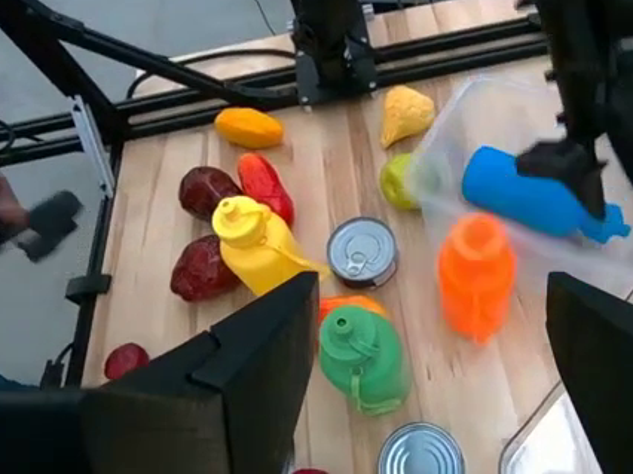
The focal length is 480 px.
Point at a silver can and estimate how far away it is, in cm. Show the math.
Pixel: (421, 450)
Edges: (382, 447), (458, 447)
Apparent size = 458 − 382 = 76 px
True size ≈ 7.4 cm
Distance from the camera = focal length × true size / apparent size = 480 × 7.4 / 76 = 46.7 cm
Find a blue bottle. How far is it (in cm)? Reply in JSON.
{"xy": [529, 199], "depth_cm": 53.9}
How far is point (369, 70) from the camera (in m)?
0.751
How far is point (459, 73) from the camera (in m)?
0.760
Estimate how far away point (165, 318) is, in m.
0.604
